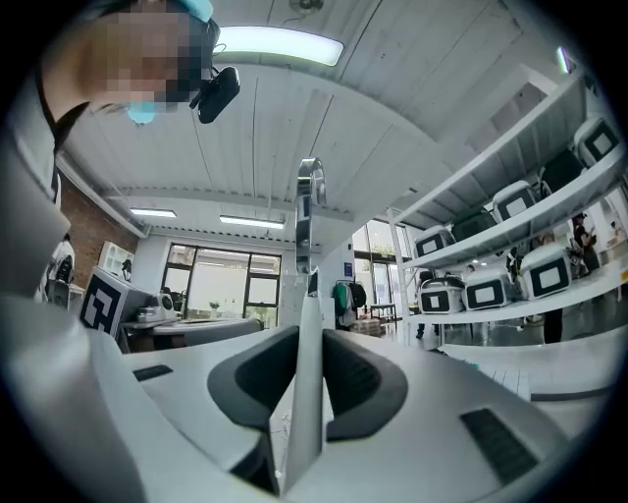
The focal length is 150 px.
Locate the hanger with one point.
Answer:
(306, 344)

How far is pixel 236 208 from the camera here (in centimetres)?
253.3

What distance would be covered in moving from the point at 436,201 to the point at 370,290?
3702mm

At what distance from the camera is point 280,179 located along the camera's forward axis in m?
1.940

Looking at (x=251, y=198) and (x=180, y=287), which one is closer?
(x=251, y=198)

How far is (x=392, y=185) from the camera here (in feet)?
6.121

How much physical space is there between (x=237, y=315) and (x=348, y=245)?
3594 millimetres

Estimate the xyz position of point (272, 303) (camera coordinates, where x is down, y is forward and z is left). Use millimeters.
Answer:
(1315, 3607, 1072)

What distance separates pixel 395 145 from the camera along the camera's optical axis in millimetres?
1404

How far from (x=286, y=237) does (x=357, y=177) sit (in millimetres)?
2278

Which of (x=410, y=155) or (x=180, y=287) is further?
(x=180, y=287)

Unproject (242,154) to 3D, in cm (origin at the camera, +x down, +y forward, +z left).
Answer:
(-117.8, 151.8, 86.8)

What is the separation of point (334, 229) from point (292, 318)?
7.299 feet

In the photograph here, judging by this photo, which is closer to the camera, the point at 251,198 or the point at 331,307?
the point at 251,198

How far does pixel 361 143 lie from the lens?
143.8cm

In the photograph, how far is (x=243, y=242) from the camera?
3522 millimetres

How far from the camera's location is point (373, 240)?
488.0 cm

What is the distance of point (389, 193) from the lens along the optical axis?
6.347 feet
